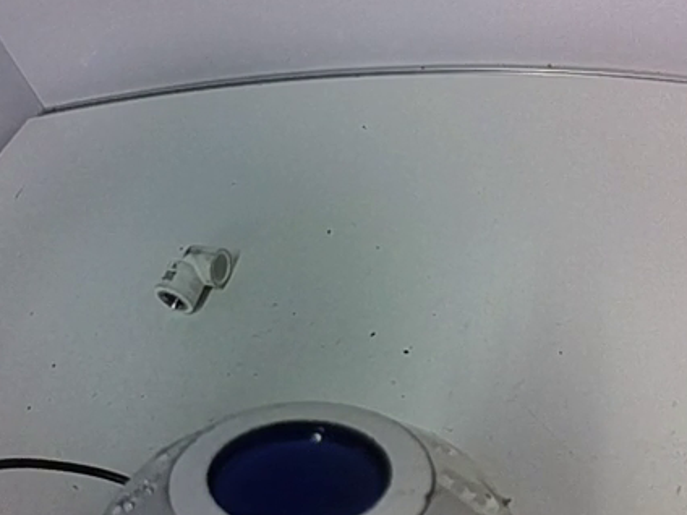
Query: In this picture, how far from the camera is the spot at pixel column 83, row 475? In centimeters, please. Just the number.
Result: 38.4
Query: Tell me whether the spot at pixel column 655, row 143 is closer to the camera than the spot at pixel column 39, row 115.
Result: yep
Query: The spot at pixel column 180, row 314 closer than 80 cm to the lens?
Result: yep
Query: Which one is farther, camera-wise: the spot at pixel column 125, row 371 or the spot at pixel column 323, row 75?
Result: spot at pixel column 323, row 75
Query: If I'm looking through this camera, how far away is the spot at pixel column 441, row 169? In centimeters, please. Just the number.
Result: 50.7
